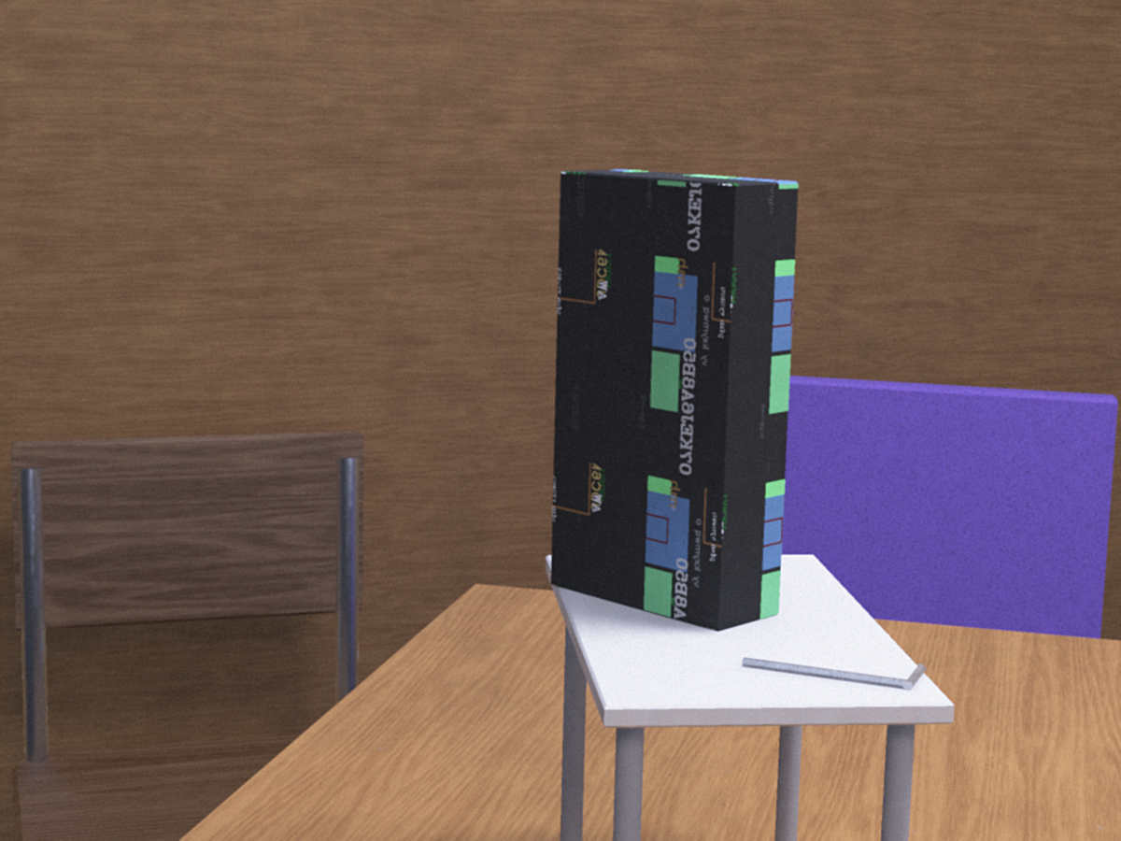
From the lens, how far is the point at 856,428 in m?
2.067

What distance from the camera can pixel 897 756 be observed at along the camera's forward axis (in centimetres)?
68.9

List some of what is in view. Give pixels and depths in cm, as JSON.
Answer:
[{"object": "box", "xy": [673, 391], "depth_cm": 75.1}]

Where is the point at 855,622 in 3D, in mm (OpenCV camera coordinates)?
(116, 80, 766)

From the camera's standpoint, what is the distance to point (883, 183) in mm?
2829

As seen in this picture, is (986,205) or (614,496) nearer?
(614,496)

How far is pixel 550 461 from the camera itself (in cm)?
275.3

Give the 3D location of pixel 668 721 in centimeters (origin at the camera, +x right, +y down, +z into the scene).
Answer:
(3.7, 10.2, 66.1)

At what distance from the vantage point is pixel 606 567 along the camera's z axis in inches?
30.97

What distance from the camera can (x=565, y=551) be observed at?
31.60 inches

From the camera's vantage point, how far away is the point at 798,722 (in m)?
0.665

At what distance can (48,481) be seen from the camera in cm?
230.2

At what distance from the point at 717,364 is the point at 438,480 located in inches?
78.45

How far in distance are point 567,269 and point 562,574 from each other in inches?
4.97

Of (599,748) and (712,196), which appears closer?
(712,196)

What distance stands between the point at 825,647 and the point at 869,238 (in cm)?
216.3

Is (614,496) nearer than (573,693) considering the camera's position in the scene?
Yes

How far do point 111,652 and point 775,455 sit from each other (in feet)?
6.578
